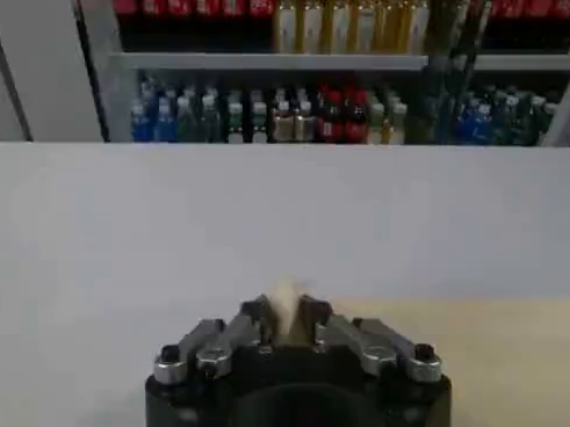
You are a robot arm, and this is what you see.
> How far from the camera would you say the point at (55, 187) is? Answer in a sentence.
Measured from the camera, the point at (55, 187) is 330 mm away.
> The point at (402, 91) and the point at (468, 194): which of them is farther from the lens? Answer in a sentence.
Of the two, the point at (402, 91) and the point at (468, 194), the farther is the point at (402, 91).
> What's the depth of the point at (17, 325) in this frame? Answer in a sentence.
The estimated depth of the point at (17, 325) from the camera is 209 mm.
> ok so the point at (74, 208) and the point at (77, 252), which one is further away from the camera in this shot
Answer in a sentence.
Comparing the point at (74, 208) with the point at (77, 252), the object at greater depth is the point at (74, 208).
> What depth would a depth sensor at the camera report for the point at (271, 207)? Answer in a sentence.
The camera's distance to the point at (271, 207) comes out to 322 mm.
